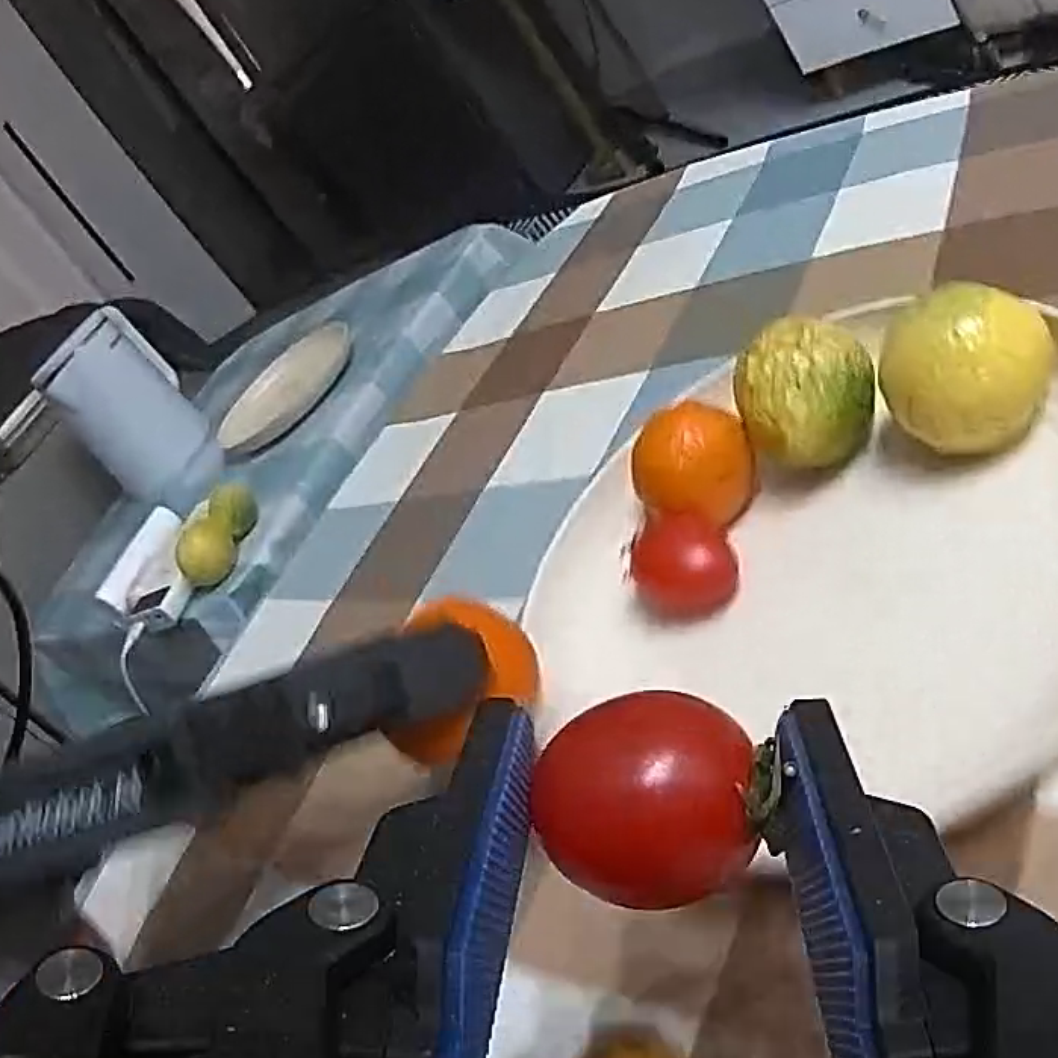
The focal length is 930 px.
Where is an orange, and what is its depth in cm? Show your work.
Pixel: (695, 463)
Edge pixels: (632, 447), (753, 474)
Size in pixels = √((753 - 632)² + (474 - 447)²) = 124 px
Physical size ≈ 4.0 cm
Distance = focal length × physical size / size in pixels = 930 × 4.0 / 124 = 30.0 cm
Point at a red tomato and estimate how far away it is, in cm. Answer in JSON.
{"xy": [645, 784], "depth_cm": 11.4}
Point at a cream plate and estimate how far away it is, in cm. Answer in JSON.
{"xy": [308, 368], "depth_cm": 103.3}
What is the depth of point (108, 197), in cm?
303.5
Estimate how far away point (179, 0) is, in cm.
225.5
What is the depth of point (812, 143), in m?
0.53
